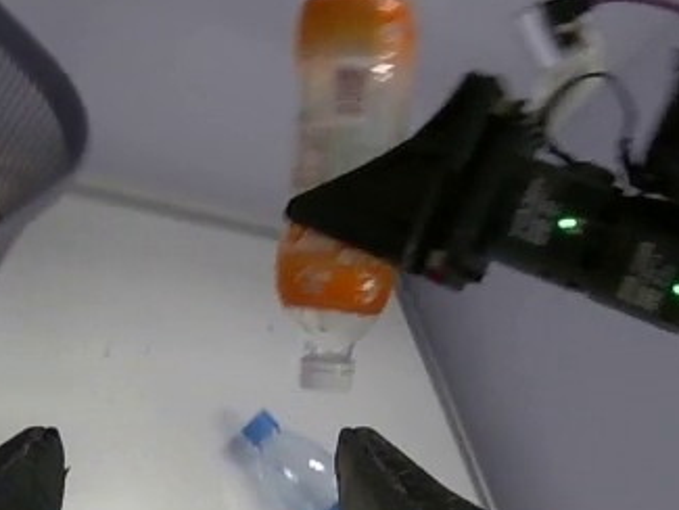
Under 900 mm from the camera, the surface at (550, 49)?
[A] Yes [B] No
[A]
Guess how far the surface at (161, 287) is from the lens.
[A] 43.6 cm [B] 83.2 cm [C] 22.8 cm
[B]
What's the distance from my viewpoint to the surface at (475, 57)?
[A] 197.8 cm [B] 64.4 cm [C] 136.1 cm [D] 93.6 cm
[D]
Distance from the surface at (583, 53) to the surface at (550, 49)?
1.6 cm
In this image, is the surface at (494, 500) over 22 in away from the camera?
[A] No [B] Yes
[B]
